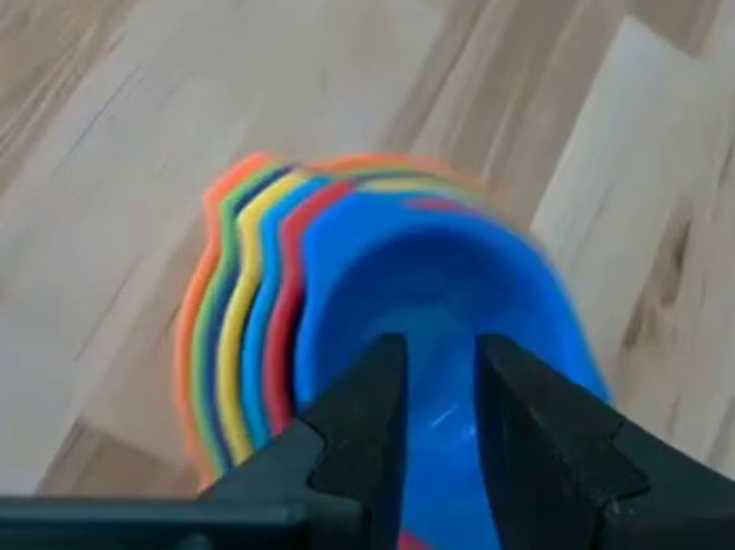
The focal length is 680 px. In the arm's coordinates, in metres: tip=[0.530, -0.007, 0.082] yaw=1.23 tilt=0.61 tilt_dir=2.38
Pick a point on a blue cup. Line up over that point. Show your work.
Blue cup: at (433, 318)
Going straight down, the gripper lands at: (339, 375)
Offset right in the image ≈ 0.005 m
Offset up in the image ≈ 0.009 m
Image right, in the arm's axes = (cos(yaw), sin(yaw)) = (cos(1.23), sin(1.23)) = (0.334, 0.942)
Image up, in the arm's axes = (-sin(yaw), cos(yaw)) = (-0.942, 0.334)
Move = offset right × image right + offset up × image up = 0.005 × (0.334, 0.942) + 0.009 × (-0.942, 0.334) = (-0.007, 0.008) m
Goal = tip + move = (0.530, -0.007) + (-0.007, 0.008) = (0.523, 0.001) m
Distance to move = √((-0.007)² + 0.008²) = 0.011 m
Lined up to begin with (within 0.02 m)? 0.011 < 0.02, so yes
